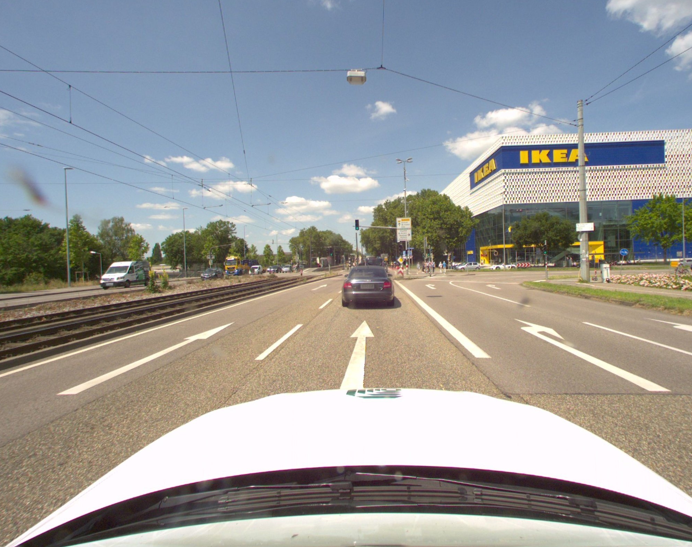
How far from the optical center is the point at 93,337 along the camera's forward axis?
8.57m

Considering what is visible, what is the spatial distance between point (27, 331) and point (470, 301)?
13.4 metres

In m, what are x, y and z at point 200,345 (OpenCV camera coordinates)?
(-2.73, 1.33, 6.64)

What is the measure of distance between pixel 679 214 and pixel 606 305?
2938 inches

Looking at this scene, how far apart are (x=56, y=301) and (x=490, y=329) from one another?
1780 centimetres

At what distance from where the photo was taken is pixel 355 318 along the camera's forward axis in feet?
30.4

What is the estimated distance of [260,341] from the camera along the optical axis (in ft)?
22.5

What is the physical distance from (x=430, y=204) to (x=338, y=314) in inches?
2840

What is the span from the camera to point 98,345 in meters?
6.90

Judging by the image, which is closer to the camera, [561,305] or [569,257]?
[561,305]

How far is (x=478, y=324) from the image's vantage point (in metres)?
7.81

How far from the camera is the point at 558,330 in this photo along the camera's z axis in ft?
22.9

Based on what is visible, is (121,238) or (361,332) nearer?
(361,332)

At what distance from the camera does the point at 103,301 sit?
1734 centimetres

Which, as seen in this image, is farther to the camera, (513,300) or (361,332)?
(513,300)

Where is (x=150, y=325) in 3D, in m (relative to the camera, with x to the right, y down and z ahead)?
(-4.83, 1.27, 8.83)

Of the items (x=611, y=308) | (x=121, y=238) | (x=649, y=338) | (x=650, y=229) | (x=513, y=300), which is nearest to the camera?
(x=649, y=338)

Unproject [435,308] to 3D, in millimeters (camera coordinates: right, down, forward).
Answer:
(2921, 1112, 10707)

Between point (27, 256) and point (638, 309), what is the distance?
268 ft

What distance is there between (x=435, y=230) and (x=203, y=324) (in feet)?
228

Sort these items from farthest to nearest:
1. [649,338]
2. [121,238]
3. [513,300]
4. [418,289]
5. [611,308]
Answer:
[121,238]
[418,289]
[513,300]
[611,308]
[649,338]

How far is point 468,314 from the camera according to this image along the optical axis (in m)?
9.25

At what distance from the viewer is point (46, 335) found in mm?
9373
